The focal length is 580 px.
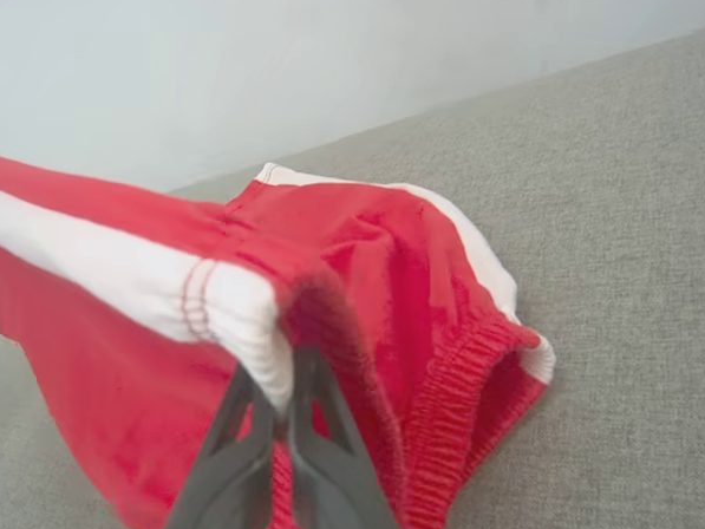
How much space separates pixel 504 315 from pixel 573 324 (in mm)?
25

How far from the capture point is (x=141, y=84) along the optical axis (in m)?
0.706

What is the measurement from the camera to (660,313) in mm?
194

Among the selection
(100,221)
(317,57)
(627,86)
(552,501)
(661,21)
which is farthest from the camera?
(317,57)

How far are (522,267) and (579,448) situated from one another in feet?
0.282

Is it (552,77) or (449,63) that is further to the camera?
(449,63)

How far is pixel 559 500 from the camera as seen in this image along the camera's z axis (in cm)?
16.1

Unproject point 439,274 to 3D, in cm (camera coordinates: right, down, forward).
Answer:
(3.1, 0.4, 21.1)

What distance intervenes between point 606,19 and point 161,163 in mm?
536

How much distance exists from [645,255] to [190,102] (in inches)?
23.49

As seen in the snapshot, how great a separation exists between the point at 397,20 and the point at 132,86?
34.1cm

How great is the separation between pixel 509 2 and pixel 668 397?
433 mm

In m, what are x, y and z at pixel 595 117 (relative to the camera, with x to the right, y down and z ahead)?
(0.120, -0.072, 0.310)

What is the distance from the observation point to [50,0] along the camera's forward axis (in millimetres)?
677

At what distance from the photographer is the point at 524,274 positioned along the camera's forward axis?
0.770ft

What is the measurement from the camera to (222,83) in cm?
66.7

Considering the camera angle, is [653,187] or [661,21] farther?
[661,21]

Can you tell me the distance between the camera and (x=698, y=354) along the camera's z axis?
0.177 m

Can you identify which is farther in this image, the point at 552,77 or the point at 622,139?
the point at 552,77

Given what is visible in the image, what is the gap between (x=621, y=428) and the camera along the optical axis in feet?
0.556

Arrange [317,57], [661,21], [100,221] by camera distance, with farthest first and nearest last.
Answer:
1. [317,57]
2. [661,21]
3. [100,221]

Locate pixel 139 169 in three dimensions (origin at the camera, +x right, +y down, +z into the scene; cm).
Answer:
(-29.3, -13.1, 79.7)

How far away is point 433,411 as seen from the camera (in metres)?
0.178
